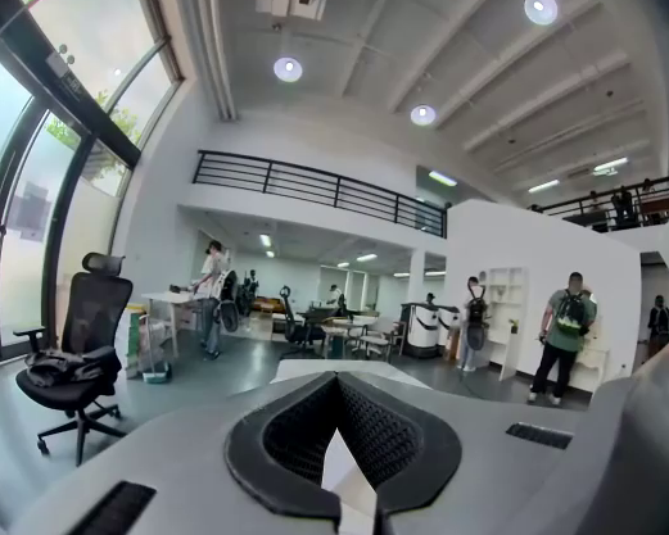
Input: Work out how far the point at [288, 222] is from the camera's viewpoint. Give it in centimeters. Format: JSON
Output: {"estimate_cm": 365.0}
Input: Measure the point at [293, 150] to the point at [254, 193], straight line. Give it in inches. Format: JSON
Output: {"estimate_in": 53.5}
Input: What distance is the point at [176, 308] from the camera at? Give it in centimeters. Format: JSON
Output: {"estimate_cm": 275.5}
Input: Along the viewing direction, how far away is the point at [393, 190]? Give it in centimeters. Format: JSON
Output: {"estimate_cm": 443.3}
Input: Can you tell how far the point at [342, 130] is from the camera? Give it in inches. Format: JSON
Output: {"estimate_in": 164.1}
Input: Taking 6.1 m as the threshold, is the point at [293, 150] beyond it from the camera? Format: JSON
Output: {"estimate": false}
